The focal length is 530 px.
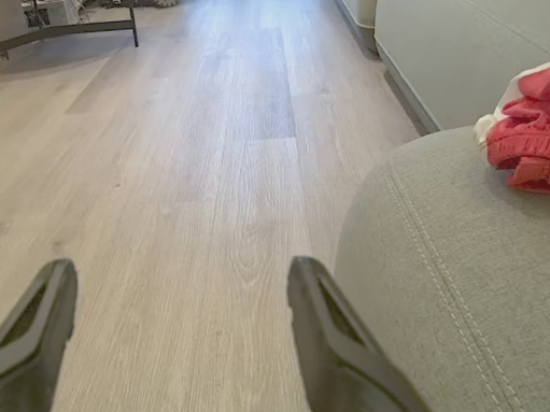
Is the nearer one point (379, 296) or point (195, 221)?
point (379, 296)

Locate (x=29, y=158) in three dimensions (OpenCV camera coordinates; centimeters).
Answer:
(-67.1, -12.8, 138.6)

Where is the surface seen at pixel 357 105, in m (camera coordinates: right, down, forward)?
(0.224, -0.276, 1.545)

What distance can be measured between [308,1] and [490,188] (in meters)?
2.57

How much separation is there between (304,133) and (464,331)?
3.647ft

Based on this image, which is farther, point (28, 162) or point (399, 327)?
point (28, 162)

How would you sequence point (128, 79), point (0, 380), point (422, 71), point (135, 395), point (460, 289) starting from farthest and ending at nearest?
point (128, 79), point (422, 71), point (135, 395), point (460, 289), point (0, 380)

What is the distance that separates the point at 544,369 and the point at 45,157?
1.35m

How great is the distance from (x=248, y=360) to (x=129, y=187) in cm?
60.3

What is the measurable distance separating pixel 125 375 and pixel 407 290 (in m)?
0.50

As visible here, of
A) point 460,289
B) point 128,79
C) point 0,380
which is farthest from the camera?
point 128,79

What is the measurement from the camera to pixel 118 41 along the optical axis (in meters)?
2.48

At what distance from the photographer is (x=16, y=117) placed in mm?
1671

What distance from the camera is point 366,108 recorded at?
154.1 cm

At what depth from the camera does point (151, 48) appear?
228.0cm

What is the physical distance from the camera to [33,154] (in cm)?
141.0

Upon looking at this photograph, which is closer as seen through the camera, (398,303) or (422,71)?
(398,303)

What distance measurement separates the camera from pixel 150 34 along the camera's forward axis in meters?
2.53

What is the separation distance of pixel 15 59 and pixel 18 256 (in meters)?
1.72

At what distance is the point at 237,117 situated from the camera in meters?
1.54

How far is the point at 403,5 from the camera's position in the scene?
1.39 meters

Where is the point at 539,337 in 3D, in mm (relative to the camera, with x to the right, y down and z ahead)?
(136, 69, 310)

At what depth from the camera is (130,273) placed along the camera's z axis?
94.2 centimetres
